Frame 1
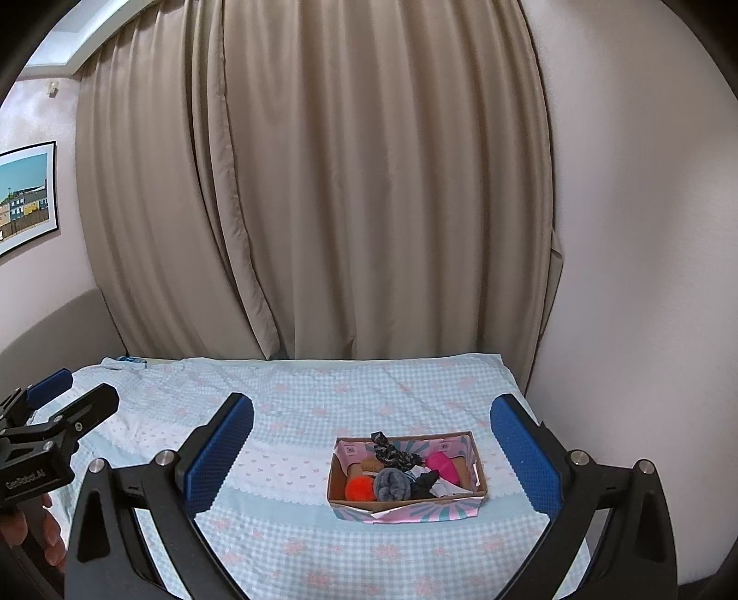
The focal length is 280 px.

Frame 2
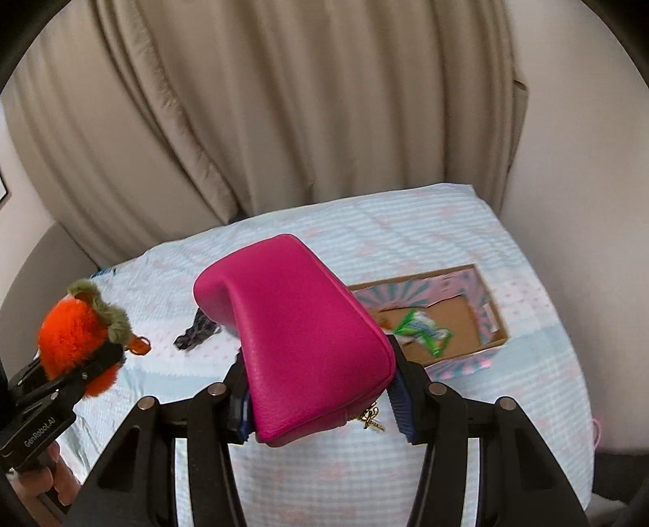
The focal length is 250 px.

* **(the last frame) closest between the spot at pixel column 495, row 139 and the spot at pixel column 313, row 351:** spot at pixel column 313, row 351
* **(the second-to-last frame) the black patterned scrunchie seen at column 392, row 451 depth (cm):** 54.1
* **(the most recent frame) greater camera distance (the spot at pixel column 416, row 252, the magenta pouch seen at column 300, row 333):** spot at pixel column 416, row 252
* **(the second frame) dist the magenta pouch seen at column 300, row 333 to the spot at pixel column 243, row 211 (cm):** 90.6
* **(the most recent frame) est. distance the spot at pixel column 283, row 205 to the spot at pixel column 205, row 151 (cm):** 34.5
